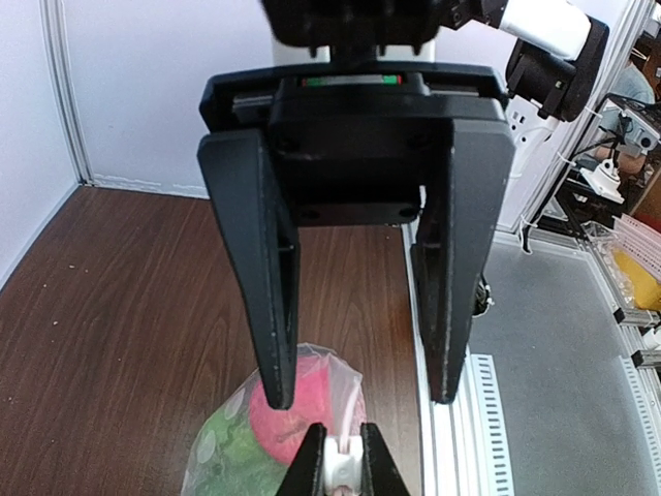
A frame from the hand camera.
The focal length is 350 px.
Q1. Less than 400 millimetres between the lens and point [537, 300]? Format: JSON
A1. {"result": false}

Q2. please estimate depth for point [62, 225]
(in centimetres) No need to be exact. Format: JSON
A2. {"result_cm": 52}

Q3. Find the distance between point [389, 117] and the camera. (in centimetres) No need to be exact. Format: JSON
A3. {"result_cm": 9}

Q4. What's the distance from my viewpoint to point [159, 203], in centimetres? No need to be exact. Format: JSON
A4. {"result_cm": 61}

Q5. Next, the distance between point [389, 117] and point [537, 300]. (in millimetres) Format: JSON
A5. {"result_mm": 641}

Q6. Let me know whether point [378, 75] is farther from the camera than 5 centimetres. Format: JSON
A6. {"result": true}

